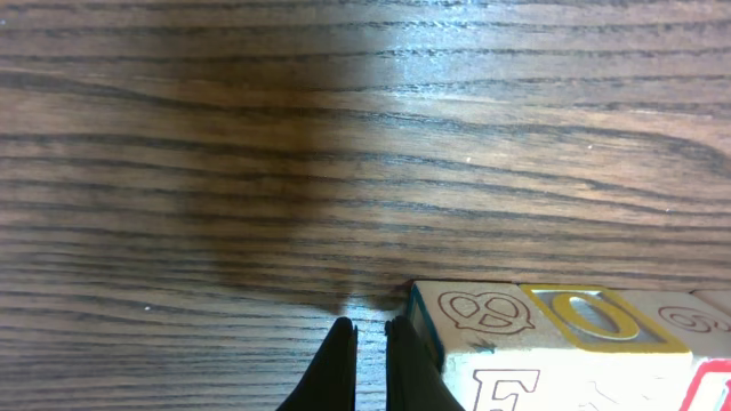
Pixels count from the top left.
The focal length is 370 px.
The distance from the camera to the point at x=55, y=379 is 102mm.
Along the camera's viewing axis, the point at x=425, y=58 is 86mm out.
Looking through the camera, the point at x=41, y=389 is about 102mm away.
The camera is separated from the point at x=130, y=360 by 102mm.
